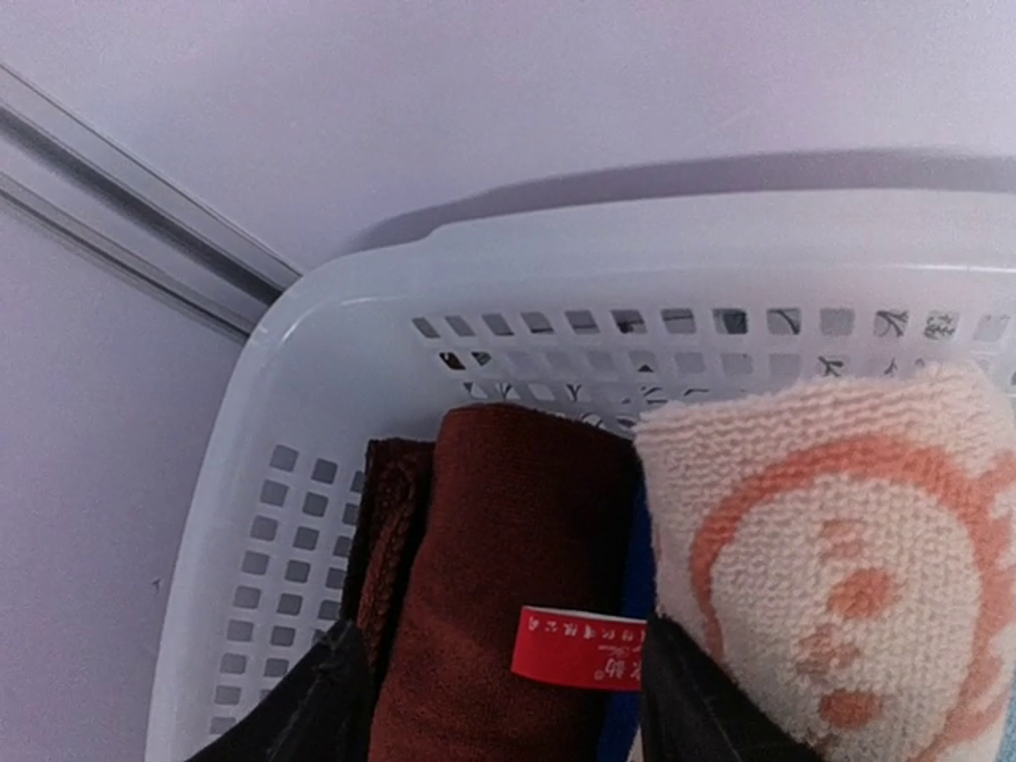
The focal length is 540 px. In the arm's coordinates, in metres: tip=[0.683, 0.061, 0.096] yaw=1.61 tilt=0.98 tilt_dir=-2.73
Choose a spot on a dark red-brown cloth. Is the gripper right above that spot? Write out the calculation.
Dark red-brown cloth: at (534, 488)
Spot straight below the gripper: (561, 640)
Gap right in the picture ≈ -0.006 m
Gap up in the picture ≈ 0.037 m
Picture right, in the arm's axes = (cos(yaw), sin(yaw)) = (cos(1.61), sin(1.61)) = (-0.039, 0.999)
Picture up, in the arm's axes = (-sin(yaw), cos(yaw)) = (-0.999, -0.039)
Move = gap right * picture right + gap up * picture up = -0.006 * (-0.039, 0.999) + 0.037 * (-0.999, -0.039) = (-0.037, -0.007) m
New position = tip + move = (0.683, 0.061) + (-0.037, -0.007) = (0.646, 0.054) m
Distance to move = sqrt((-0.037)^2 + (-0.007)^2) = 0.038 m
Lined up (within 0.02 m)? 0.038 >= 0.02, so no
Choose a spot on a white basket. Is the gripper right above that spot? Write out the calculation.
White basket: at (597, 313)
Spot straight below the gripper: (561, 640)
Gap right in the picture ≈ 0.023 m
Gap up in the picture ≈ 0.064 m
Picture right, in the arm's axes = (cos(yaw), sin(yaw)) = (cos(1.61), sin(1.61)) = (-0.039, 0.999)
Picture up, in the arm's axes = (-sin(yaw), cos(yaw)) = (-0.999, -0.039)
Move = gap right * picture right + gap up * picture up = 0.023 * (-0.039, 0.999) + 0.064 * (-0.999, -0.039) = (-0.065, 0.020) m
New position = tip + move = (0.683, 0.061) + (-0.065, 0.020) = (0.618, 0.081) m
Distance to move = sqrt((-0.065)^2 + 0.020^2) = 0.068 m
Lined up (within 0.02 m)? 0.068 >= 0.02, so no
